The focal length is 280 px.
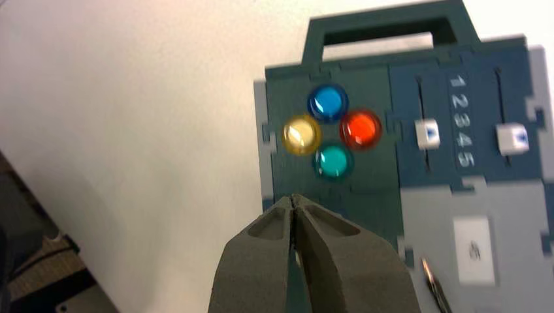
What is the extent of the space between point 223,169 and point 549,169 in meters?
0.29

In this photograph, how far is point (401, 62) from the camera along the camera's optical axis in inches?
8.66

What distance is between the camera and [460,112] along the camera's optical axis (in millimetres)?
213

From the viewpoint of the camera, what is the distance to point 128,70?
0.35m

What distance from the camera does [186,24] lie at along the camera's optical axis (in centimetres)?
33.7

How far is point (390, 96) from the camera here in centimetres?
22.1

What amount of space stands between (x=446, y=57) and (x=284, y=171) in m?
0.16

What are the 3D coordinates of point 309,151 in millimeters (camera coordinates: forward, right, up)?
(227, 28, 3)

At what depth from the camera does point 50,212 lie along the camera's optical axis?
357mm

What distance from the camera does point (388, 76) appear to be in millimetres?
221

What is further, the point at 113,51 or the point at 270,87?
the point at 113,51

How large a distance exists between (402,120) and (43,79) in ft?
1.44

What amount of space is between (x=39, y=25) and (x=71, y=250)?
0.983ft

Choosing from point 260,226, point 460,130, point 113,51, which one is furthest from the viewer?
point 113,51

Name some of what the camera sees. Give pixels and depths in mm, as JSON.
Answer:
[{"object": "teal-green button", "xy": [333, 162], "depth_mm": 219}, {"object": "blue button", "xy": [327, 102], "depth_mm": 221}, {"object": "small domed amber-yellow button", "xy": [301, 135], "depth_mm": 224}]

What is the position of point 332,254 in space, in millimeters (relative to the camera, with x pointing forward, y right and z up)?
(77, 16, -28)

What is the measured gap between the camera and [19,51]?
0.37 metres

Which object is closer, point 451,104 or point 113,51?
point 451,104
